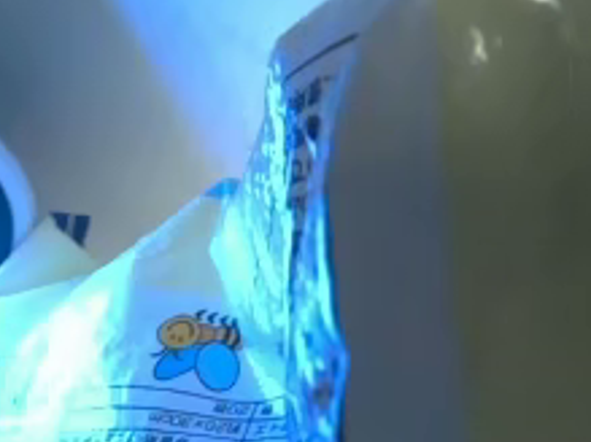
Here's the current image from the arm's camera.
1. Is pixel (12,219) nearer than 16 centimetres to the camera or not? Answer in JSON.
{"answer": false}
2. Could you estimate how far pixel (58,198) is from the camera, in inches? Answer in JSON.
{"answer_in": 9.3}
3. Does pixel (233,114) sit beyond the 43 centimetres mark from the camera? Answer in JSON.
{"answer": false}
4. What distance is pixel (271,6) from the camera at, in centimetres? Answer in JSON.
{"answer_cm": 18.3}
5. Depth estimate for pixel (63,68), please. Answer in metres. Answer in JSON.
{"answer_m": 0.212}
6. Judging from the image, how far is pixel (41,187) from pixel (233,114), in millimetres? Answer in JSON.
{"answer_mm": 60}
